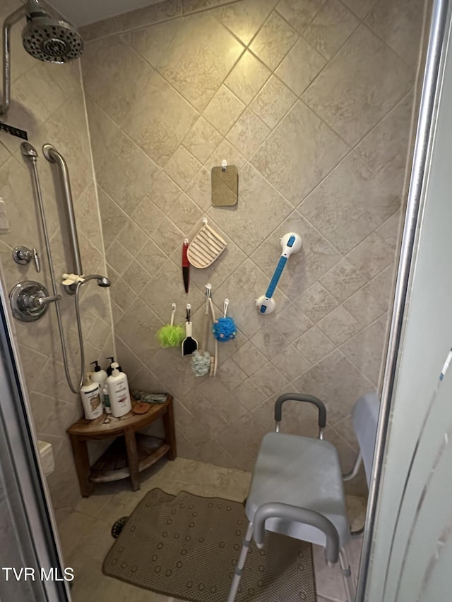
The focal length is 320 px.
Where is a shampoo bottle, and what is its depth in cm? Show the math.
Position in the image: (119, 392)
Endpoints: (114, 361), (121, 416)
Size in the image = √((121 - 114)² + (416 - 361)²) = 55 px
Physical size ≈ 24.4 cm
Depth = focal length × physical size / size in the image = 320 × 24.4 / 55 = 142.0 cm
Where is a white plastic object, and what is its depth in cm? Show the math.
Position in the image: (287, 250)
Endpoints: (261, 312), (294, 232)
Size in the image = √((294 - 261)² + (312 - 232)²) = 87 px
Physical size ≈ 33.6 cm
Depth = focal length × physical size / size in the image = 320 × 33.6 / 87 = 123.6 cm
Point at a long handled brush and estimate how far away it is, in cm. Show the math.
Position in the image: (203, 353)
Endpoints: (200, 375), (209, 284)
Size in the image = √((209 - 200)² + (375 - 284)²) = 91 px
Physical size ≈ 40.8 cm
Depth = focal length × physical size / size in the image = 320 × 40.8 / 91 = 143.5 cm
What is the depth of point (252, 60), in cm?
115.8
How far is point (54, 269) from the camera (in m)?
1.251
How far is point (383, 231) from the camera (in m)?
1.172
